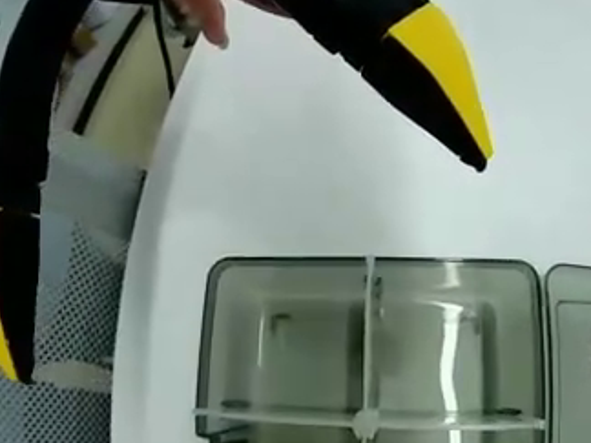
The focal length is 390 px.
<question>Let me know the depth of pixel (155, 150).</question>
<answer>About 9.4 inches.</answer>
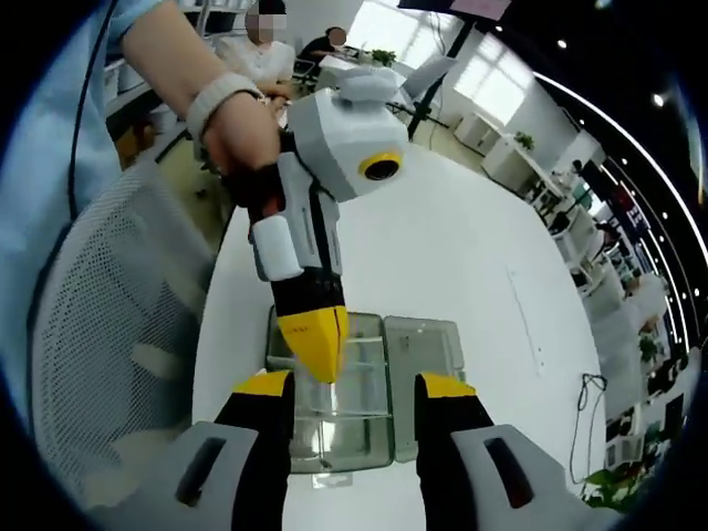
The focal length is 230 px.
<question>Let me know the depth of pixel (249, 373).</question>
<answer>About 8.2 inches.</answer>
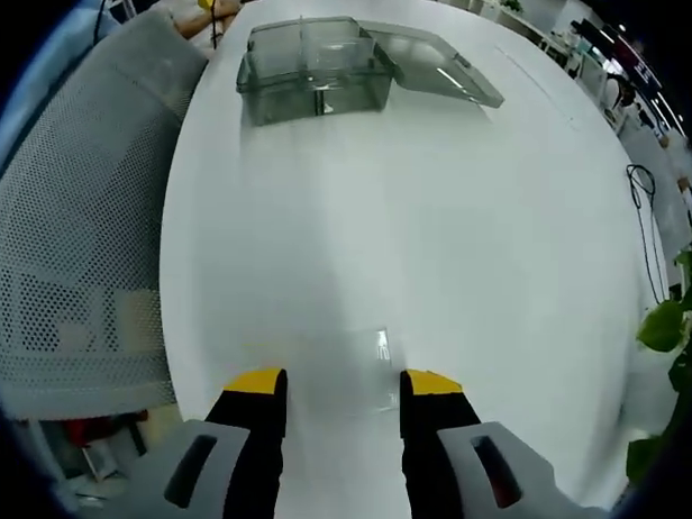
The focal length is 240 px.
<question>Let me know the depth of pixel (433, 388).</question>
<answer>About 3.3 inches.</answer>
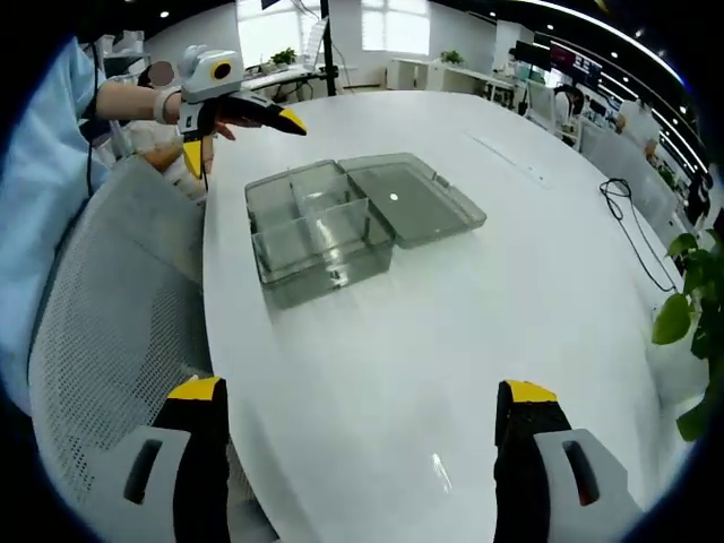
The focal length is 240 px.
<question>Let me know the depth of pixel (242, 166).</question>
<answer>About 14.8 inches.</answer>
